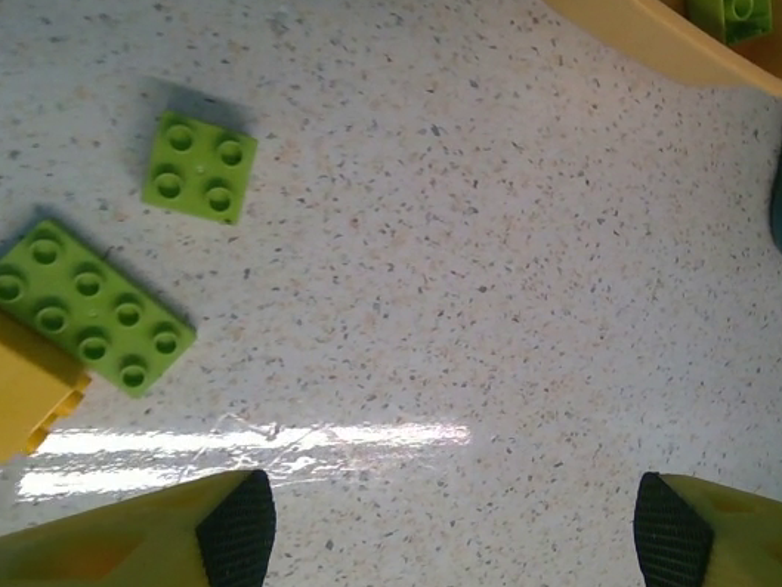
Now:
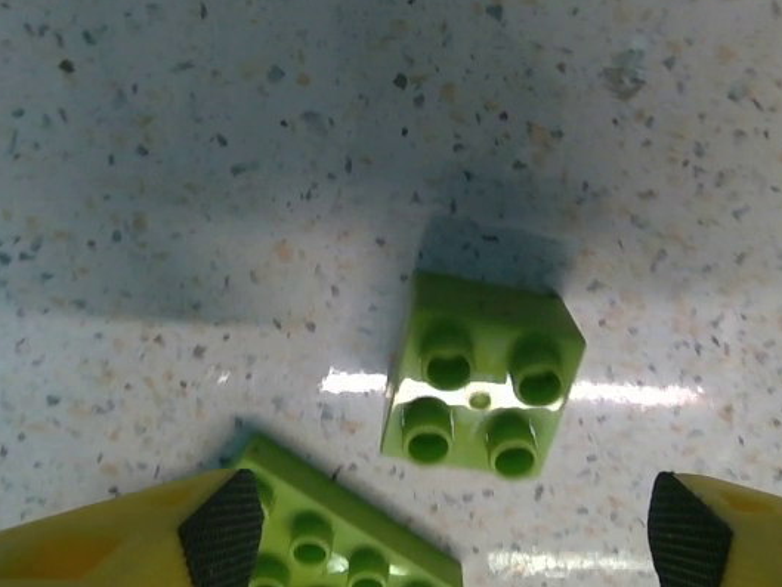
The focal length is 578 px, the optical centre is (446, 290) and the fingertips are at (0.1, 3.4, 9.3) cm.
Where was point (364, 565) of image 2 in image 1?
[127, 301]
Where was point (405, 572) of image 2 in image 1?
[156, 315]
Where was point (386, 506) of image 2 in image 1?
[143, 281]
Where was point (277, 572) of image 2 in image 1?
[61, 305]
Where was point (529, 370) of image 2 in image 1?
[225, 147]
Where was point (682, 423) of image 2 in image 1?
[330, 229]
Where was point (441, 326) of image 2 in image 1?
[176, 122]
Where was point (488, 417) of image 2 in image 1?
[204, 181]
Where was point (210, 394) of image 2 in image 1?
[18, 186]
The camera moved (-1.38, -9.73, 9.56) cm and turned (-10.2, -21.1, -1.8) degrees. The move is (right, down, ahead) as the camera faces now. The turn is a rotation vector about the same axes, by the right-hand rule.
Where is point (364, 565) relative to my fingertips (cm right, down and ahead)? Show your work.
Same point in image 1: (127, 301)
Lens distortion: small
Corrected for the turn = (127, 301) rotated by (10.2, 21.1, 1.8) degrees = (366, 195)
Parallax in y = 195 - 565 = -370 px
Pixels from centre = 195 - 290 = -95 px
Depth = (focal length · move down - pixels from centre · move ahead) / parallax = (578 · (-9.73) - (-95) · 9.56) / (-370) = (-5623.94 - (-908.2)) / (-370) = -4715.74 / (-370) = 12.7 cm
Right of the camera = (x - centre x) · depth / focal length = (364 - 446) · 12.7 / 578 = -1.8 cm
Down from the camera = (y - centre y) · depth / focal length = (565 - 290) · 12.7 / 578 = 6.0 cm
Offset = (right, down, depth) - fingertips = (-1.8, 6.0, 12.7) - (0.1, 3.4, 9.3) = (-1.9, 2.6, 3.4) cm
Between the fingers? no
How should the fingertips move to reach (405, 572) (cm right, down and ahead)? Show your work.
Same point in image 1: (156, 315)
Lens distortion: small
Corrected for the turn = (156, 315) rotated by (10.2, 21.1, 1.8) degrees = (390, 208)
Parallax in y = 208 - 572 = -364 px
Pixels from centre = 208 - 290 = -82 px
Depth = (focal length · move down - pixels from centre · move ahead) / parallax = (578 · (-9.73) - (-82) · 9.56) / (-364) = (-5623.94 - (-783.92)) / (-364) = -4840.02 / (-364) = 13.3 cm
Right of the camera = (x - centre x) · depth / focal length = (405 - 446) · 13.3 / 578 = -0.9 cm
Down from the camera = (y - centre y) · depth / focal length = (572 - 290) · 13.3 / 578 = 6.5 cm
Offset = (right, down, depth) - fingertips = (-0.9, 6.5, 13.3) - (0.1, 3.4, 9.3) = (-1.0, 3.1, 4.0) cm
Between the fingers? no
